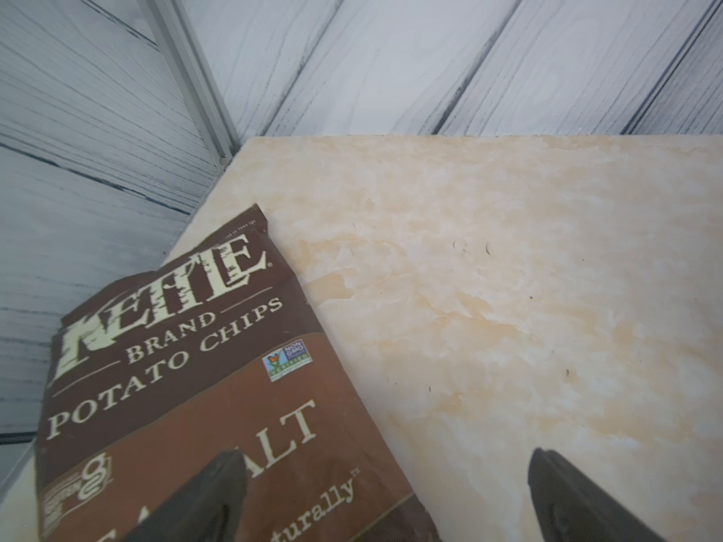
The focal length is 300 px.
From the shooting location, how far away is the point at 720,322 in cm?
18.6

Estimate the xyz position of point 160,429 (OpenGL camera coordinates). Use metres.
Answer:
(-0.104, -0.077, -0.159)

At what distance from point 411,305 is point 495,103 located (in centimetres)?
24.3

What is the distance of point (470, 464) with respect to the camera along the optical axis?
150 millimetres

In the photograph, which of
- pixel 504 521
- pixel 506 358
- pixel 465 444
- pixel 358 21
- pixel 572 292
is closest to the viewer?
pixel 504 521

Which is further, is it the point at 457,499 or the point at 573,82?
the point at 573,82

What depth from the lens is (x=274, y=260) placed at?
224 mm

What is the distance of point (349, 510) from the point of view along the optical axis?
128 mm

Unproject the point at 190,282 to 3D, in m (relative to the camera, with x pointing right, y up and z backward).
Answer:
(-0.121, -0.008, -0.222)

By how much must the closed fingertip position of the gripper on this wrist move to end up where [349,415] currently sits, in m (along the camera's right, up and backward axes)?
(-0.011, -0.015, -0.061)

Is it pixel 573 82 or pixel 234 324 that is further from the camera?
pixel 573 82

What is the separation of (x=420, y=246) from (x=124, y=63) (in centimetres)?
31.0

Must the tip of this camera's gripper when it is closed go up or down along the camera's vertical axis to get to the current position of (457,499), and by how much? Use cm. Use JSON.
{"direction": "down", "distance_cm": 5.0}

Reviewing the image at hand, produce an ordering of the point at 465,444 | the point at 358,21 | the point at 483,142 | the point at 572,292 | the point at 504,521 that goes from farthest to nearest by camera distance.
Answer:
the point at 483,142
the point at 358,21
the point at 572,292
the point at 465,444
the point at 504,521

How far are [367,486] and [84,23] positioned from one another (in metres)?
0.38

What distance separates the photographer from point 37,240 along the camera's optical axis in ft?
0.76

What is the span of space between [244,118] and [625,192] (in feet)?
1.31

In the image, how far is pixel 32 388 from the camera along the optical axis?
0.21 meters

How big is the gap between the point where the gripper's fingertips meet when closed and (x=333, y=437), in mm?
61

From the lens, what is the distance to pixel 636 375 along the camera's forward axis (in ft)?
0.56

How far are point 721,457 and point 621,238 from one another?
150 mm

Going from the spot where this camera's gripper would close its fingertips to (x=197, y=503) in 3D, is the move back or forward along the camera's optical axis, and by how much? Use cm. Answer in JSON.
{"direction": "back", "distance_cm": 2.3}

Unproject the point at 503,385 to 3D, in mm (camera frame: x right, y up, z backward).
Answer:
(85, -64, -173)

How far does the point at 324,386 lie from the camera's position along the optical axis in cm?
16.3

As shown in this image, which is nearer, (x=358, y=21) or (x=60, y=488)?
(x=60, y=488)

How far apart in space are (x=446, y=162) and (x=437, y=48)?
3.90 inches

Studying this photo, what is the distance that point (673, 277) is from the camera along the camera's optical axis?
21.0 centimetres
